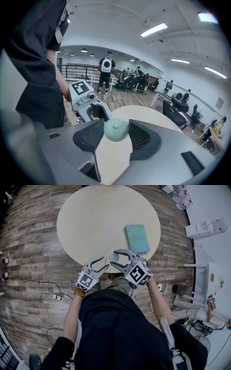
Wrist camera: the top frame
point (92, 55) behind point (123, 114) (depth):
327cm
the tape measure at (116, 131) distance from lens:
10cm
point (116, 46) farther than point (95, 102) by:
227cm
